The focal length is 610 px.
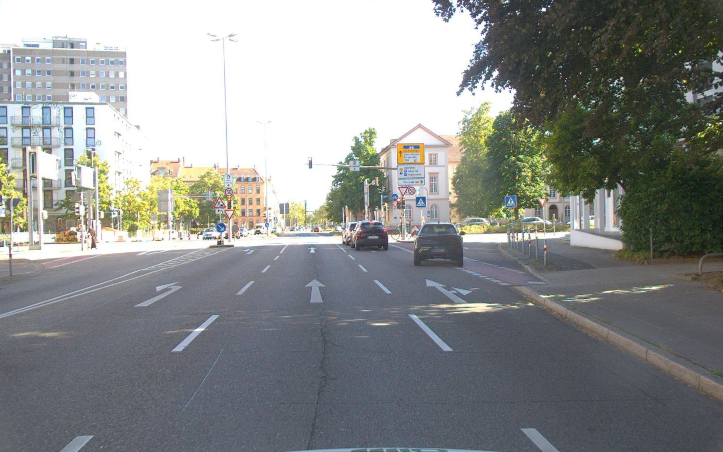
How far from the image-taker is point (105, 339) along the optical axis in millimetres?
8302

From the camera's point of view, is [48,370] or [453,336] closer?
[48,370]

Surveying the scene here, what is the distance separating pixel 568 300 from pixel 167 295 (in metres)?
8.49

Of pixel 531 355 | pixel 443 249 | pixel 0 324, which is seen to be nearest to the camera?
pixel 531 355

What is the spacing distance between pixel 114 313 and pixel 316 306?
11.7ft

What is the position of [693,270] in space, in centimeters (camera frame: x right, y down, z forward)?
(827, 117, 1543)

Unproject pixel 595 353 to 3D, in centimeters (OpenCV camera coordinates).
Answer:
(275, 151, 734)

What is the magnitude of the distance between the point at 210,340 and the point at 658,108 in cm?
1471

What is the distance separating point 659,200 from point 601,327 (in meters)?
11.8

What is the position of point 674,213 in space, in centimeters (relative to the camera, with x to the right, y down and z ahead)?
(935, -25, 1849)

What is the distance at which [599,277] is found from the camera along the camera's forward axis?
16224mm

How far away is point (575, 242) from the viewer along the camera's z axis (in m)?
30.3

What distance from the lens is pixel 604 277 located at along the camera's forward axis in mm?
16019

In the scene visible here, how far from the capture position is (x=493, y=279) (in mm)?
16767

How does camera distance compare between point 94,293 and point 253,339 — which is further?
point 94,293

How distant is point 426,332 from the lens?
863 centimetres

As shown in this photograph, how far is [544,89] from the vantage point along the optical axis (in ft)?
42.4

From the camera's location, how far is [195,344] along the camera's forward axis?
25.7 feet

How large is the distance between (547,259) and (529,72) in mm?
11028

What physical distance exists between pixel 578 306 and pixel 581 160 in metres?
10.9

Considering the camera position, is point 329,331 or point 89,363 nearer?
point 89,363

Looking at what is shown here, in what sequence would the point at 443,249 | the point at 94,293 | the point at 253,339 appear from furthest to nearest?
1. the point at 443,249
2. the point at 94,293
3. the point at 253,339

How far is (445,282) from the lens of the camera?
51.8ft
